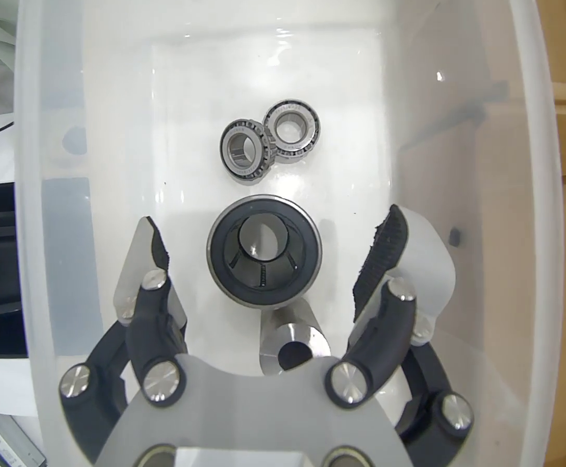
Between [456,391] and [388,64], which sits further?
[388,64]

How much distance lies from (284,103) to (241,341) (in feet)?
0.552

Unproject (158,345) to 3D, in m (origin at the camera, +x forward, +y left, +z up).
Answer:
(0.069, 0.035, -0.031)

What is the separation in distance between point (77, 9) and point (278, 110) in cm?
11.4

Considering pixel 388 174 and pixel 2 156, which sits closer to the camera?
pixel 388 174

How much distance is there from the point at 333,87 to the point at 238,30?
0.080 m

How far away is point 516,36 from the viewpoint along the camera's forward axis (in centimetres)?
8.3

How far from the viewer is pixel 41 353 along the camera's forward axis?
8.2cm

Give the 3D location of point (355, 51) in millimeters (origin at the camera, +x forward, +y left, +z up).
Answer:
(169, -52, 131)

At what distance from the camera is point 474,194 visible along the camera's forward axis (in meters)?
0.115

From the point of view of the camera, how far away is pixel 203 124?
169 mm

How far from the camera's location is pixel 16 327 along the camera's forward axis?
0.413 m

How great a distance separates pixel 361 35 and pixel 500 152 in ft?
0.437

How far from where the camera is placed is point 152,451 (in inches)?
1.93

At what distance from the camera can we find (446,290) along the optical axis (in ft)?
0.278

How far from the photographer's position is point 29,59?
0.072 meters

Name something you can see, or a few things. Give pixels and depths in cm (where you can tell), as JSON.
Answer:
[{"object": "short steel sleeve", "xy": [292, 343], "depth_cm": 13.5}, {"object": "large black-and-steel bearing", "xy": [263, 253]}]

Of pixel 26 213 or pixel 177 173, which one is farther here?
pixel 177 173
